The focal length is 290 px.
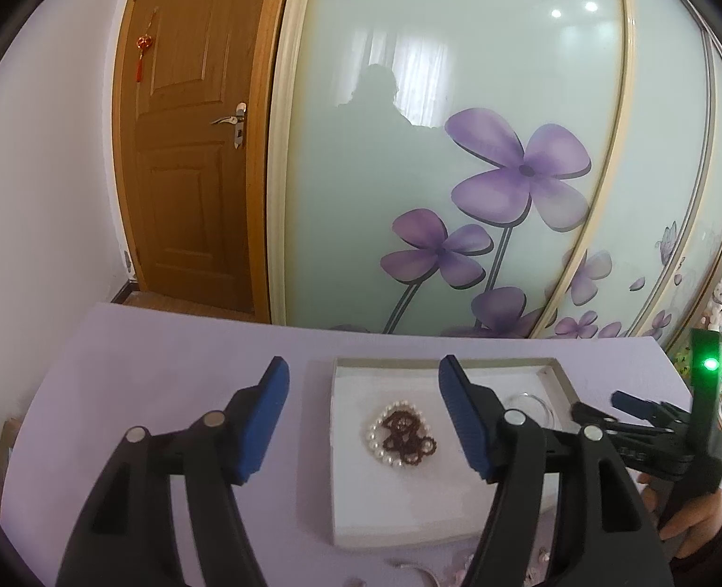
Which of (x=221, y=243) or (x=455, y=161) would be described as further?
(x=221, y=243)

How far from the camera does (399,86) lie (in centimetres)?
44.6

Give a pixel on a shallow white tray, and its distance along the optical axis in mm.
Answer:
(340,525), 175 mm

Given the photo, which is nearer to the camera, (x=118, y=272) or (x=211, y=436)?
(x=211, y=436)

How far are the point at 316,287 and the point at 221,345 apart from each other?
0.424 metres

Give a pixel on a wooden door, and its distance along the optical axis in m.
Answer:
[188, 172], 0.990 m

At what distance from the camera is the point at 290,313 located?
776mm

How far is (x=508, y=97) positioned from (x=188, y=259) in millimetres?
1448

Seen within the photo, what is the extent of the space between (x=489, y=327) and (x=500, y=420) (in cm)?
84.7

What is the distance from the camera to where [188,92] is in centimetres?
78.8

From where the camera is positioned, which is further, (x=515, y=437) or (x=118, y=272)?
(x=118, y=272)

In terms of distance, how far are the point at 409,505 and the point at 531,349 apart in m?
0.300

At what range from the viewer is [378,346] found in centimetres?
35.1

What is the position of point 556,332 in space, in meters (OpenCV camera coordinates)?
(0.768, 0.158, 0.940)

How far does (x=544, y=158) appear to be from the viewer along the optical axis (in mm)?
521

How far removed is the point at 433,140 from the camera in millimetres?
513

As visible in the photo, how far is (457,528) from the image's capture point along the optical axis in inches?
6.92

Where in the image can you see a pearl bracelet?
(380,447)

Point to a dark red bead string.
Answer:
(408, 437)

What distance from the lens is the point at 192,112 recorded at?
2.752ft

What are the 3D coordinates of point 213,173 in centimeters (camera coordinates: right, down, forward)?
(-60.7, -48.7, 99.6)
